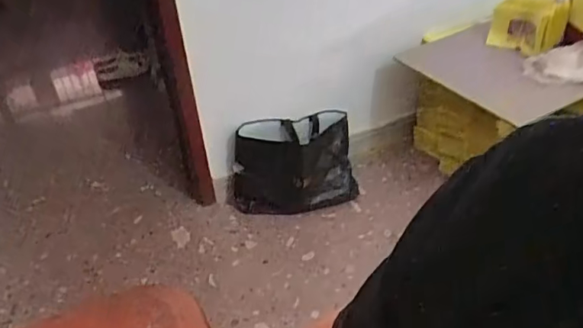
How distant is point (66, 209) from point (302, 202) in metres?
0.735

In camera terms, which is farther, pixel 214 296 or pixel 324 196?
pixel 324 196

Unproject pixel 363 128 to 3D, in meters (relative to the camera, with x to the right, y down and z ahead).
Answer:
(0.247, -0.122, 1.759)

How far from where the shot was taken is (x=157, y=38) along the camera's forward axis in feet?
4.428

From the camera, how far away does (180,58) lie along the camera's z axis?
1334mm

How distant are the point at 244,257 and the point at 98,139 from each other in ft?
2.112

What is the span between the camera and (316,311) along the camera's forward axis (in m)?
1.308

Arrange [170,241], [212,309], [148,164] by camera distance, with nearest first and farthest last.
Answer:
[212,309] → [170,241] → [148,164]

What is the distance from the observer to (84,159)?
1775 millimetres

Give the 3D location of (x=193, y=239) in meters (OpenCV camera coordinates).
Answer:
(-0.290, 0.222, 1.518)

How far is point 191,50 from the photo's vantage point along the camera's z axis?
1.238 m

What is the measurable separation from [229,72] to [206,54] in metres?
0.083

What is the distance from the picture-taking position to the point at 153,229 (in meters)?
1.554

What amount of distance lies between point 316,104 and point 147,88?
492mm

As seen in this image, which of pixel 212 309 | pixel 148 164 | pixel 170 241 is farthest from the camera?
pixel 148 164

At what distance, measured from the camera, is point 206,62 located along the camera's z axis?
122.9 cm

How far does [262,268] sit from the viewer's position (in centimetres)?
144.2

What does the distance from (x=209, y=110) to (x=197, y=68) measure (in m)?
0.189

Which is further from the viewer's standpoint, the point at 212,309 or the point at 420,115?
the point at 420,115

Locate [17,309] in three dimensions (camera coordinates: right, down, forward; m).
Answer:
(-0.744, 0.395, 1.395)

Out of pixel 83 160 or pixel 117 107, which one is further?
pixel 83 160

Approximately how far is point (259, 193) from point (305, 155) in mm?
188

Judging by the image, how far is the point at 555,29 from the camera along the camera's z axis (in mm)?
1361
